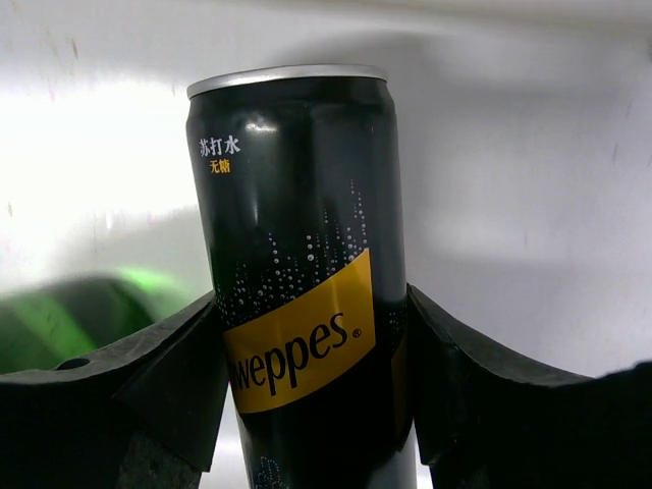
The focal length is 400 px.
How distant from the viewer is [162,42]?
0.136 m

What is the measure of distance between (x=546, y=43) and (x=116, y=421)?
0.150m

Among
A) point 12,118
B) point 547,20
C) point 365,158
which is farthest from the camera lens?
point 12,118

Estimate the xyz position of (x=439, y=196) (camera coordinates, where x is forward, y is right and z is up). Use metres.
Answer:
(0.141, 0.037, 0.016)

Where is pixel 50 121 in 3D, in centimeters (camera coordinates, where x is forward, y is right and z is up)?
(14.8, -10.6, 4.5)

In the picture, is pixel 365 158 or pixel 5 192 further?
pixel 5 192

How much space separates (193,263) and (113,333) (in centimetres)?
3.7

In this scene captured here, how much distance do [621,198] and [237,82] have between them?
12.9cm

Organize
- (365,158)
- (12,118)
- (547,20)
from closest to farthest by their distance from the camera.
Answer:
(365,158)
(547,20)
(12,118)

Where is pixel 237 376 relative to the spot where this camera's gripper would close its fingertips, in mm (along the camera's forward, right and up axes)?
(-40, -21, -18)

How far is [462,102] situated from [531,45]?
26mm

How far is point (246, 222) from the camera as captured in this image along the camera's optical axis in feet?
0.311

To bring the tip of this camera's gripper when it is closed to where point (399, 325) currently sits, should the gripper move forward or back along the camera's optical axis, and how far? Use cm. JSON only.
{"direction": "back", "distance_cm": 3.8}

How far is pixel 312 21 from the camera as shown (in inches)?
5.11

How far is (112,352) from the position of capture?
0.269 ft

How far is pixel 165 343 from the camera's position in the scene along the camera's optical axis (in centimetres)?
8.8

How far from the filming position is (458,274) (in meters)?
0.147

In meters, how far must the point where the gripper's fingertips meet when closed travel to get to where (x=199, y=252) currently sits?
0.050

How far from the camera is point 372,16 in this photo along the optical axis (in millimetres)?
128

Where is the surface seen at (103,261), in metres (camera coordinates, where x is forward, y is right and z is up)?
(0.161, -0.094, -0.008)

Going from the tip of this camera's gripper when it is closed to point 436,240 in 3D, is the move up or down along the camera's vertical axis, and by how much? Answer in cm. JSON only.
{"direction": "up", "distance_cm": 1.9}

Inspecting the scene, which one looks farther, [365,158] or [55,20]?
[55,20]

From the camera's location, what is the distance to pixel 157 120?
144mm

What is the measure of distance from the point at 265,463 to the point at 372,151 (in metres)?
0.088

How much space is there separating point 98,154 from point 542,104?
0.158 m

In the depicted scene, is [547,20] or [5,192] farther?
[5,192]

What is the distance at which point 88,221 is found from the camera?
0.516ft
